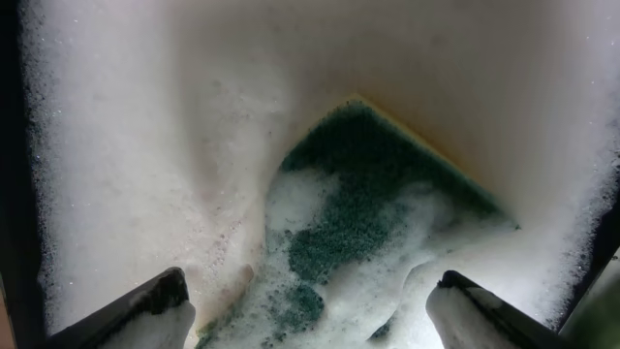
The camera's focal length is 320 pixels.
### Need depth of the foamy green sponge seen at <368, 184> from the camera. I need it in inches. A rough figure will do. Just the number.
4

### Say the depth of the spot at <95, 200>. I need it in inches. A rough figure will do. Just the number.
5

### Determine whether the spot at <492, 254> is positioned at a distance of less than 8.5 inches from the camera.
yep

